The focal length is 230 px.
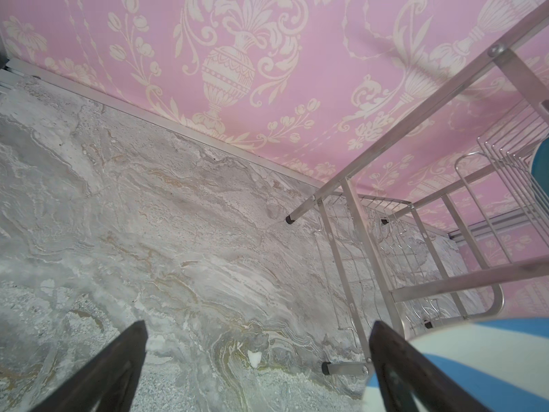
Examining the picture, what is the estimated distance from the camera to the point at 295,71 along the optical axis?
36.2cm

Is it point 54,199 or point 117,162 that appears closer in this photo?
point 54,199

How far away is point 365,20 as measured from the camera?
31.3cm

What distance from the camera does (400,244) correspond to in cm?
62.7

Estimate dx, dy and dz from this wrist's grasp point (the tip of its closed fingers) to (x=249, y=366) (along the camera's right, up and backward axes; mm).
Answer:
(-25, -143, -205)

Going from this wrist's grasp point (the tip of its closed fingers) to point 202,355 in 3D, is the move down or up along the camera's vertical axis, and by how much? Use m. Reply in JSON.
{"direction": "down", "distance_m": 0.118}

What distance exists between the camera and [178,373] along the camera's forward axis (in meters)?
0.256

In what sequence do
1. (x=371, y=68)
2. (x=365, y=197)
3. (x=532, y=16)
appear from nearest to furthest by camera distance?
(x=532, y=16) → (x=371, y=68) → (x=365, y=197)

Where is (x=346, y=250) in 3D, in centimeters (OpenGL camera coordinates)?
(14.9, -8.7, -50.3)

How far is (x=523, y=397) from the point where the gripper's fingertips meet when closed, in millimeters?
110

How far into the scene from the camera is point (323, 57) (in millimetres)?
347

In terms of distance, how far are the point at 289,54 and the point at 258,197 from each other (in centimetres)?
22.2

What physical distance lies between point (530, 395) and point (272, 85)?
0.393 metres

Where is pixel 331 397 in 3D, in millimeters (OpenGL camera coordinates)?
(80, -255, -342)

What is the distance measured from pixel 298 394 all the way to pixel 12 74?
582mm

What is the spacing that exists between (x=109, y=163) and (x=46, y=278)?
0.155m

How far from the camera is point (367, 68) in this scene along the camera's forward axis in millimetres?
363

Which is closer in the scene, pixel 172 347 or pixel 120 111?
pixel 172 347

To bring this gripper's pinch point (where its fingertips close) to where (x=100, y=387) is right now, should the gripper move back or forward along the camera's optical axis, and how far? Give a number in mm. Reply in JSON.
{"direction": "back", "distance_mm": 31}

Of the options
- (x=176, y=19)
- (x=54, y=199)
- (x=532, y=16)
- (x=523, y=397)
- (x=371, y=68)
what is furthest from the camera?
(x=371, y=68)

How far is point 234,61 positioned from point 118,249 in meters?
0.298

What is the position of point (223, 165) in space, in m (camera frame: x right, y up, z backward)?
(-0.095, 0.071, -0.424)

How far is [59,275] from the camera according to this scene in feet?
0.772

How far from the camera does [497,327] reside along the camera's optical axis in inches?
3.89

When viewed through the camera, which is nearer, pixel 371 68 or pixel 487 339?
pixel 487 339

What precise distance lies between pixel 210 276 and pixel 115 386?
0.257m

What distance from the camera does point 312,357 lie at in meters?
0.353
